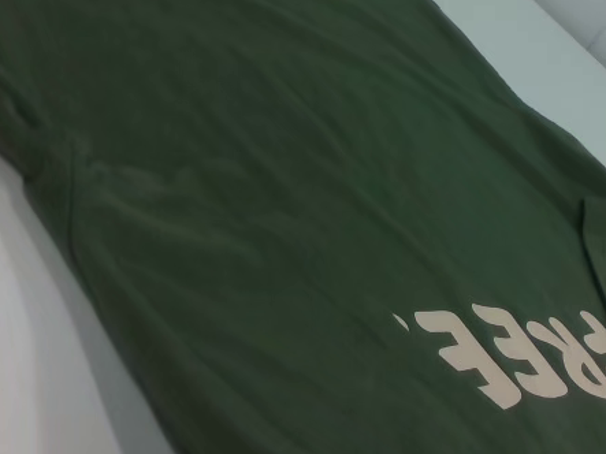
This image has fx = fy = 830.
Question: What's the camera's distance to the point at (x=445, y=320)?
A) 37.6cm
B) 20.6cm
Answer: A) 37.6cm

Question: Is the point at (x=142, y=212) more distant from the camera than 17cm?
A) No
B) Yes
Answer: B) Yes

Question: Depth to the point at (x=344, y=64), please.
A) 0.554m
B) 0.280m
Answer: A) 0.554m

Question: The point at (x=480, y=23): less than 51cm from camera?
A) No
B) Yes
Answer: A) No

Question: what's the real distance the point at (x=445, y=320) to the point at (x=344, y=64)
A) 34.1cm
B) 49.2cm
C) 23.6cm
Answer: C) 23.6cm

